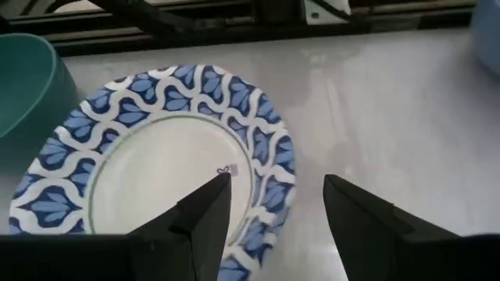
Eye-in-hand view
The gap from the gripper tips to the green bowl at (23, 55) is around 309 millimetres.
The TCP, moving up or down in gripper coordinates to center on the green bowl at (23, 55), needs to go 49 millimetres up.
